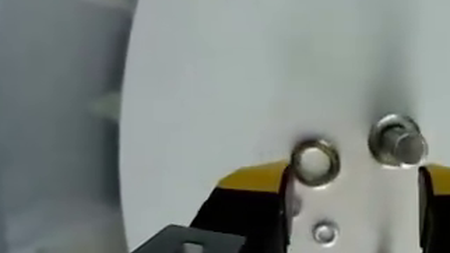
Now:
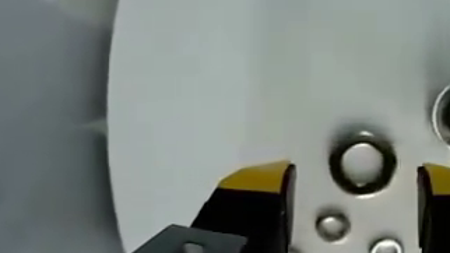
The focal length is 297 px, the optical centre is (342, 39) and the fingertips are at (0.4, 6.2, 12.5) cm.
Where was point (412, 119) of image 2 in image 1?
[356, 137]
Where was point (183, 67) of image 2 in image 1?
[189, 74]
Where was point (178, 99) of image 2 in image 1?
[182, 101]
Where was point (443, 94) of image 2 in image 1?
[380, 122]
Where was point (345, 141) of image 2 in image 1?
[302, 146]
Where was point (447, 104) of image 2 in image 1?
[381, 131]
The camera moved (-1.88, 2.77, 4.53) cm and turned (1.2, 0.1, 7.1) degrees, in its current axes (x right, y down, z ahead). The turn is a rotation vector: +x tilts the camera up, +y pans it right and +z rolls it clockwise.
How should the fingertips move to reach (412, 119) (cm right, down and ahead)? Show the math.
Same point in image 1: (356, 137)
Lens distortion: small
Without the rotation = (356, 137) rotated by (-1.2, -0.1, -7.1) degrees = (368, 141)
Parallax in x = 368 - 412 = -44 px
Pixels from centre = 368 - 342 = 26 px
Depth = (focal length * move right - pixels from centre * move ahead) / parallax = (297 * (-1.88) - 26 * 4.53) / (-44) = (-558.36 - 117.78) / (-44) = -676.14 / (-44) = 15.4 cm
Right of the camera ~ 3.8 cm
Down from the camera ~ 4.3 cm
From the fingertips = (right, down, depth) - fingertips = (3.8, 4.3, 15.4) - (0.4, 6.2, 12.5) = (3.4, -1.9, 2.9) cm
Between the fingers? no
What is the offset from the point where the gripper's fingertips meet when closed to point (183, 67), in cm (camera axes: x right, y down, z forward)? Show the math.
Same point in image 1: (189, 74)
Lens distortion: too large to triangulate
Estimated depth ~ 16.7 cm
Right of the camera ~ -10.0 cm
Down from the camera ~ 1.8 cm
From the fingertips = (right, down, depth) - fingertips = (-10.0, 1.8, 16.7) - (0.4, 6.2, 12.5) = (-10.4, -4.4, 4.2) cm
Between the fingers? no
